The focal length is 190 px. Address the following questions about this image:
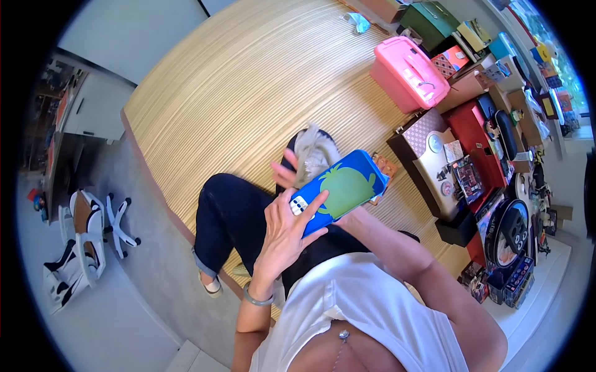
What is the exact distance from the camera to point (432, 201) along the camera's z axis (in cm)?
56.8

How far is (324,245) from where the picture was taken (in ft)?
1.353

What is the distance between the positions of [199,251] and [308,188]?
488mm

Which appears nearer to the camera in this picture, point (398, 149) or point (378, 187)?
point (378, 187)

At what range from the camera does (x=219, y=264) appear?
0.598m

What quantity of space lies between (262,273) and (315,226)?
0.128 metres

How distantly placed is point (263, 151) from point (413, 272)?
543 millimetres

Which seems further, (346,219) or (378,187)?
(346,219)

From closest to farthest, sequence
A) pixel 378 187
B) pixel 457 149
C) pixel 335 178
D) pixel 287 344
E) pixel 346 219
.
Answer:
pixel 287 344
pixel 378 187
pixel 335 178
pixel 346 219
pixel 457 149

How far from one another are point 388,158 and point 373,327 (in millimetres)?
542

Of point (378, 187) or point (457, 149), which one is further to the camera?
point (457, 149)

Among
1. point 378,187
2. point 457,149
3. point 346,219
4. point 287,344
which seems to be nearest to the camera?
point 287,344

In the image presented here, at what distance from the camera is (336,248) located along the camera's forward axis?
40.9 centimetres

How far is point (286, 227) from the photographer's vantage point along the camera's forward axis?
12.98 inches

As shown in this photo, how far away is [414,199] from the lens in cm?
61.8

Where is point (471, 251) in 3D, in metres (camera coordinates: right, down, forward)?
(0.771, 0.264, 0.626)

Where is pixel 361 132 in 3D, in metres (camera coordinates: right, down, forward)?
(0.172, -0.207, 0.584)

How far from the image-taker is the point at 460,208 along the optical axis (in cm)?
50.5

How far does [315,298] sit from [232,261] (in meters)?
0.471

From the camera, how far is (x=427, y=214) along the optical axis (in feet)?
2.047

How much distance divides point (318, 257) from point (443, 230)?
0.547 meters

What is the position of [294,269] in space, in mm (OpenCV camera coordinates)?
(-33, 169, 415)

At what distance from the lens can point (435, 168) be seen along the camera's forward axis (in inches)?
19.93
